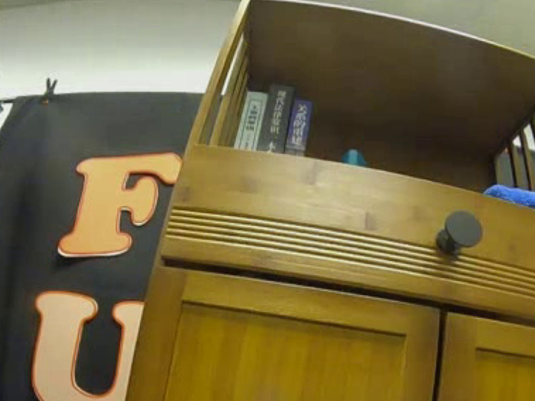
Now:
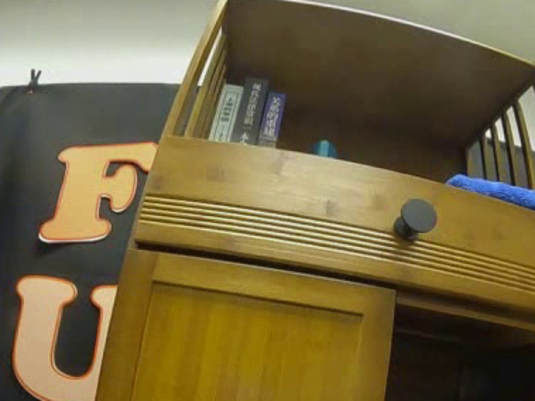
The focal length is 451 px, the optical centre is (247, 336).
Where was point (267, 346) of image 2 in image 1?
[306, 369]
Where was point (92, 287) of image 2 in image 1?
[114, 303]
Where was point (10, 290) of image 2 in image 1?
[28, 305]
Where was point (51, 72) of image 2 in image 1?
[67, 82]
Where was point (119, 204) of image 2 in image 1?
[140, 217]
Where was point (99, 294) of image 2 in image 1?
[121, 310]
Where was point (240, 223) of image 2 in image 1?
[274, 238]
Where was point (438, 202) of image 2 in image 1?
[481, 214]
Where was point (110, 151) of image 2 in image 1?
[130, 163]
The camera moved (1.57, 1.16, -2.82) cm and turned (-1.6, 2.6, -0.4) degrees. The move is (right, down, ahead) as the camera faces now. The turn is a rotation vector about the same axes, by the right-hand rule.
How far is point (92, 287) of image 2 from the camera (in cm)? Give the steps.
Same point in image 1: (114, 303)
Lens distortion: too large to triangulate
Depth by eye ~ 102.4 cm
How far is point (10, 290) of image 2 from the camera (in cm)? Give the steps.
Same point in image 1: (28, 305)
Lens distortion: too large to triangulate
Depth by eye ~ 101.0 cm
